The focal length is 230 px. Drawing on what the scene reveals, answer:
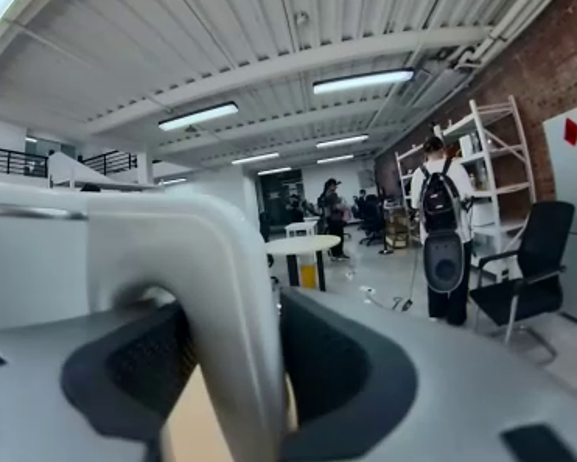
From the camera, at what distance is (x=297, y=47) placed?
204.7cm

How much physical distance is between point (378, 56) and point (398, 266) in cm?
308.6

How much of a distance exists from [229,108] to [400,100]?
3.233 metres

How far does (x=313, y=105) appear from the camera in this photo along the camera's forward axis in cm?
379.7

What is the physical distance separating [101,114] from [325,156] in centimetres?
444.7

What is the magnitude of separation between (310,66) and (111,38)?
6.755ft

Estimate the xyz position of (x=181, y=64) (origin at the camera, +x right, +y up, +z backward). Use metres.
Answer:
(-1.112, 1.756, -1.916)

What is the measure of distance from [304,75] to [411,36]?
1408 mm

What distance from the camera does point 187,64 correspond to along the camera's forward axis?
6.408 ft

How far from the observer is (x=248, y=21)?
1526 millimetres

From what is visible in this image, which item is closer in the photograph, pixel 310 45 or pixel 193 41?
pixel 193 41

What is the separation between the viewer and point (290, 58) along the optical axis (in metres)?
2.151

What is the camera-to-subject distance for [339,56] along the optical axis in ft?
6.870

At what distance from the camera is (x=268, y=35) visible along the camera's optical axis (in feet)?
5.819

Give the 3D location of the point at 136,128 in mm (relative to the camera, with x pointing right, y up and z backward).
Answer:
(-2591, 1678, -3203)

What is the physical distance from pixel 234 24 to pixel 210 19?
8.90 inches

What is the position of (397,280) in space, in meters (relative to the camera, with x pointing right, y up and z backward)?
(1.489, -0.710, -3.262)

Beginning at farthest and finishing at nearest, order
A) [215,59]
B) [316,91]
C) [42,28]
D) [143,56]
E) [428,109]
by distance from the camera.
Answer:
[428,109] > [316,91] > [215,59] > [143,56] > [42,28]

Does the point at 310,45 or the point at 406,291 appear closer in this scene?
the point at 310,45

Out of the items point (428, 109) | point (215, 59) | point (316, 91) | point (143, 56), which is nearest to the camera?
point (143, 56)

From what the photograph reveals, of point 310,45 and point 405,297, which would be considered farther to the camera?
point 405,297

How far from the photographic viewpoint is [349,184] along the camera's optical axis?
535.6cm

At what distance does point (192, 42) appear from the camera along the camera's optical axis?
5.326ft
